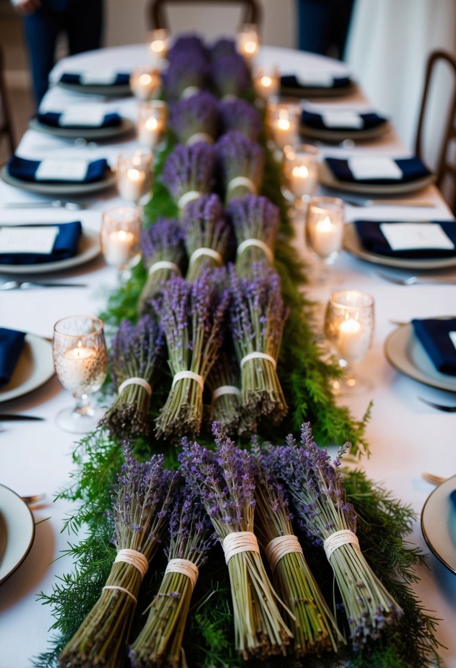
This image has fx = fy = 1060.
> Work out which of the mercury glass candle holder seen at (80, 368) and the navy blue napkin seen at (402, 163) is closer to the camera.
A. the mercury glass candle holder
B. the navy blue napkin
A
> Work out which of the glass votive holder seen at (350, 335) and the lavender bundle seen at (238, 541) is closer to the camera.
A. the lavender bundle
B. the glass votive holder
A
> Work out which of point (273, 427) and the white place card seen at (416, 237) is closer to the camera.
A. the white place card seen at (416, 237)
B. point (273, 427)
B
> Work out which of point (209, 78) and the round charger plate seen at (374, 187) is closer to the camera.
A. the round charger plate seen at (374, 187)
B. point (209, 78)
A
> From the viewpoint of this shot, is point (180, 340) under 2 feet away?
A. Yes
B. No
B
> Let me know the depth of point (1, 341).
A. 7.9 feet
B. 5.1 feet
B
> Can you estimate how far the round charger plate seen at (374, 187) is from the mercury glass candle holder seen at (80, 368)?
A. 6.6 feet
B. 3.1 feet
B
